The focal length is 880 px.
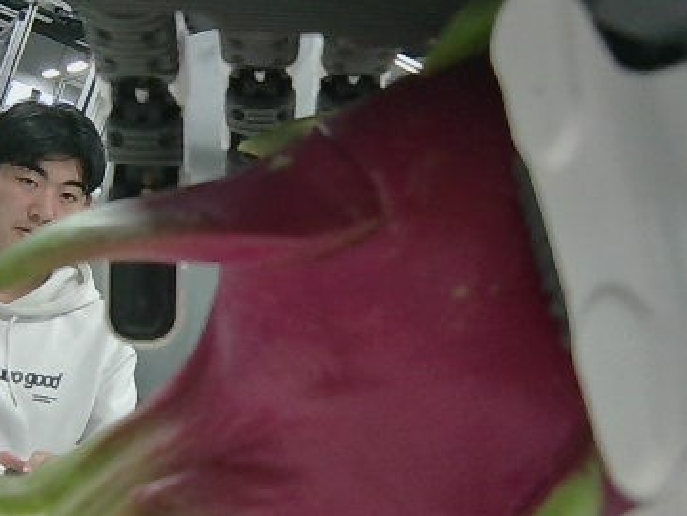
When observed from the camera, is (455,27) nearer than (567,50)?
No

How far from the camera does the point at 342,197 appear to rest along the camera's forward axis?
0.100 metres

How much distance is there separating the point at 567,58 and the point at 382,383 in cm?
4.3

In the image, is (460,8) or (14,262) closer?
(460,8)

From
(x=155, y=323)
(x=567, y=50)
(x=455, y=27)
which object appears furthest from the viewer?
(x=155, y=323)

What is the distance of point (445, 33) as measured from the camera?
98 mm

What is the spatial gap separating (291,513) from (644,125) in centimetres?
6.2

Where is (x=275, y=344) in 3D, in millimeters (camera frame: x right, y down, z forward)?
(-8, 10, 105)

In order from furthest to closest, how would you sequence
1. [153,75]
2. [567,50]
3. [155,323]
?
[155,323] → [153,75] → [567,50]

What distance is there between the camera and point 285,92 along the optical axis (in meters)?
0.189

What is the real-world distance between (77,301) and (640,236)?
146.9 cm

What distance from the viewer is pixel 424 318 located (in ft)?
0.323

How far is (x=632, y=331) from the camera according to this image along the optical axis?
75 millimetres

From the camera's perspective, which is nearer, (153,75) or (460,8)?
(460,8)

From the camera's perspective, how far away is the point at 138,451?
11.3cm

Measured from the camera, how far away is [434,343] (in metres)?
0.099

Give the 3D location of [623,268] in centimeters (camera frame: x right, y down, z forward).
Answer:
(2.3, 0.1, 7.5)

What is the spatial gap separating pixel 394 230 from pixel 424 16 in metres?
0.024

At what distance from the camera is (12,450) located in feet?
4.417

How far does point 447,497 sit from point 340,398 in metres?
0.016

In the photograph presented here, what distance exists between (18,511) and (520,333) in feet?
0.259

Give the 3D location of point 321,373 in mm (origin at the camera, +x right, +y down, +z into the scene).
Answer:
(-3, 14, 104)

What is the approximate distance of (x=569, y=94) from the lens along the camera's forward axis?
0.077m
